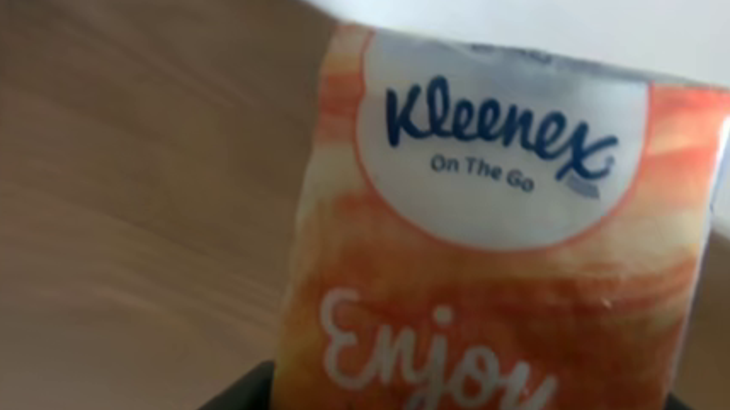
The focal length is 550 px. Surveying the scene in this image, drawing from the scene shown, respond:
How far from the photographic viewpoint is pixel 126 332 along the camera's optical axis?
0.449m

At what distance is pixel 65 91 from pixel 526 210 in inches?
19.26

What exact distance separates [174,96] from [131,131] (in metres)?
0.049

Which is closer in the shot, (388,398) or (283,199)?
(388,398)

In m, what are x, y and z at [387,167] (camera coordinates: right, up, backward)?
(0.003, 0.005, -0.072)

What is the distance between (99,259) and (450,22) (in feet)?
1.297

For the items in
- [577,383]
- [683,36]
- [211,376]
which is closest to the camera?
[577,383]

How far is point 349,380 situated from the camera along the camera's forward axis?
7.3cm

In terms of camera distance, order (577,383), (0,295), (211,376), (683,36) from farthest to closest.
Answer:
1. (683,36)
2. (211,376)
3. (0,295)
4. (577,383)

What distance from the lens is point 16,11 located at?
0.474 meters

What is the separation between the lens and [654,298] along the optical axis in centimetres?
6.6

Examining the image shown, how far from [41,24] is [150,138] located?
4.75 inches

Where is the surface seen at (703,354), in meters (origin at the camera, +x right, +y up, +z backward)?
(0.489, -0.218, -0.739)

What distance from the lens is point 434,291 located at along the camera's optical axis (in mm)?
70

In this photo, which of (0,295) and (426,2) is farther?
(426,2)

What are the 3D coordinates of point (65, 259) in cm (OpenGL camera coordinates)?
(-22.0, -4.0, -44.4)

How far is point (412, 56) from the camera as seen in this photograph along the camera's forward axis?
0.235 feet

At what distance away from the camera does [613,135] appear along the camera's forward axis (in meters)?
0.066

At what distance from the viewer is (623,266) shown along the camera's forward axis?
66mm

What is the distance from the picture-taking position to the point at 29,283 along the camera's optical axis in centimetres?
43.1

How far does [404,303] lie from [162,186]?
1.481ft

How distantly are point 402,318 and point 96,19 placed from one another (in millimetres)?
516
